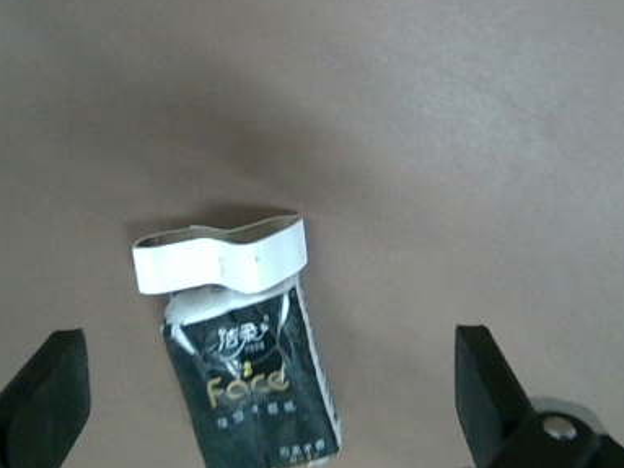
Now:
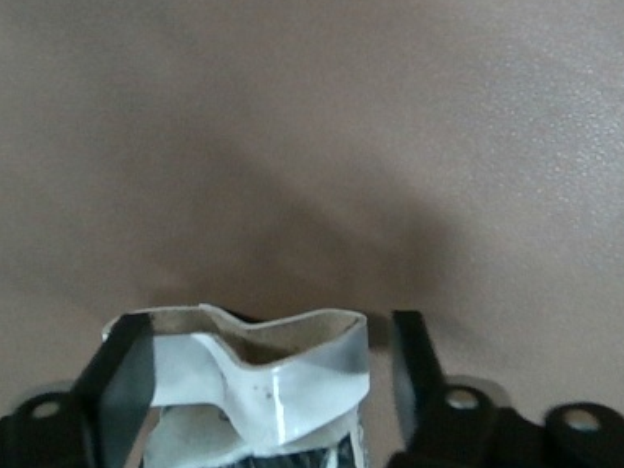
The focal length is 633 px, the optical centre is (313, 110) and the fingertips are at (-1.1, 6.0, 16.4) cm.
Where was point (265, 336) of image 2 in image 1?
[239, 235]
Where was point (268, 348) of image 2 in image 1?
[242, 240]
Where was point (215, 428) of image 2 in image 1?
[210, 296]
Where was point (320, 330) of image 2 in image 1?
[274, 226]
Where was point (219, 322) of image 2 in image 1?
[208, 232]
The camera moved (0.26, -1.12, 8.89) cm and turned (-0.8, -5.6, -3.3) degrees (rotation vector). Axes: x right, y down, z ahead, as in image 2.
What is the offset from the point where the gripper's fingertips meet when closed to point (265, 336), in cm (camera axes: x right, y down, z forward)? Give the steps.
In image 1: (239, 235)
Lens distortion: small
With the camera's turn undone = (239, 235) rotated by (0.8, 5.6, 3.3) degrees = (295, 222)
Shift in y = 222 - 336 = -114 px
Pixels from centre = 222 - 110 = 112 px
Depth = (focal length · move down - pixels from centre · move ahead) / shift = (633 · (-1.12) - 112 · 8.89) / (-114) = (-708.96 - 995.68) / (-114) = -1704.64 / (-114) = 15.0 cm
Right of the camera = (x - centre x) · depth / focal length = (265 - 313) · 15.0 / 633 = -1.1 cm
Down from the camera = (y - centre y) · depth / focal length = (336 - 110) · 15.0 / 633 = 5.4 cm
From the fingertips = (right, down, depth) - fingertips = (-1.1, 5.4, 15.0) - (-1.1, 6.0, 16.4) = (0.0, -0.6, -1.4) cm
Between the fingers? yes
